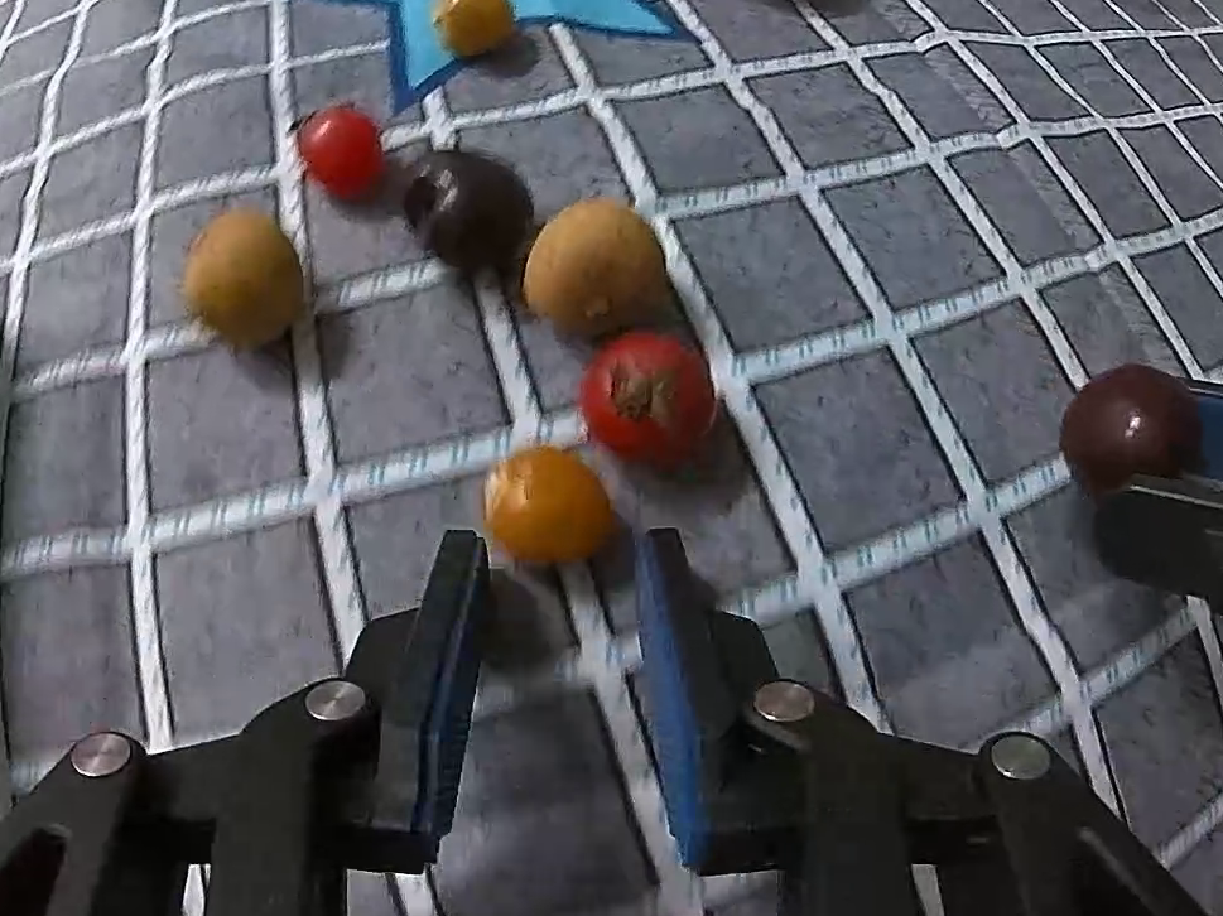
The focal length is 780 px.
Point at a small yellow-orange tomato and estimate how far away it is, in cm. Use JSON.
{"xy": [548, 505], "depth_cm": 11.8}
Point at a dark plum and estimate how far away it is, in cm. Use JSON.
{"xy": [467, 208], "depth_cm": 14.8}
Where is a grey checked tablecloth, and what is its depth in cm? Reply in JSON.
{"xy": [932, 247], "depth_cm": 16.5}
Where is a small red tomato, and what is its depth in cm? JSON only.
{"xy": [341, 149], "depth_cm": 16.5}
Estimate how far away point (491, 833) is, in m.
0.106
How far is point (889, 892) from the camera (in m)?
0.051
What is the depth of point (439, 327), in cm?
15.6
